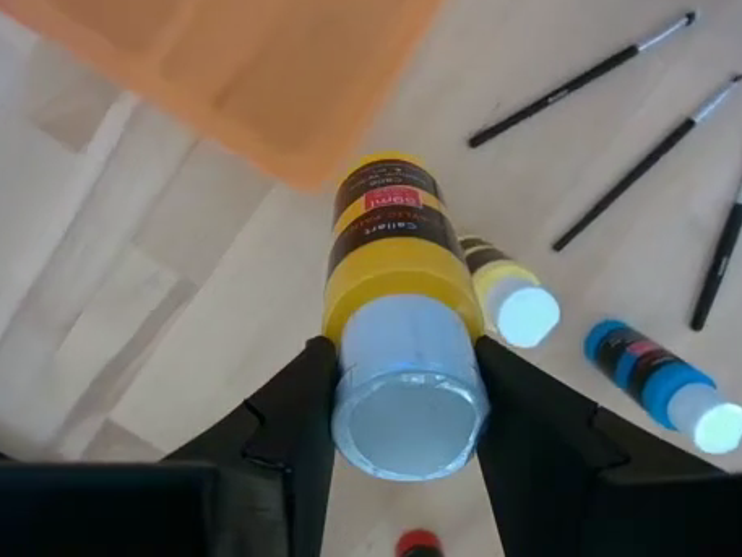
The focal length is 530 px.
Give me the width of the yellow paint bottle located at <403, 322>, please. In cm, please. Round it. 3
